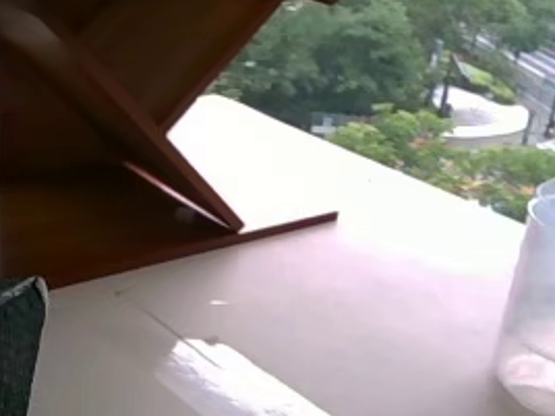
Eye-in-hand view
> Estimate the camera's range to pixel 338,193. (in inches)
27.2 inches.
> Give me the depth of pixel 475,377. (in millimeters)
458 millimeters.
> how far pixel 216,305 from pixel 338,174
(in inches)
10.4 inches.
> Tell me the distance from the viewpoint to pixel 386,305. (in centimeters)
52.5 centimeters.
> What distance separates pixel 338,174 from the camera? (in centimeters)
72.8 centimeters.
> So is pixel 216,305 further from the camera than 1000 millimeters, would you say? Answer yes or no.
No.
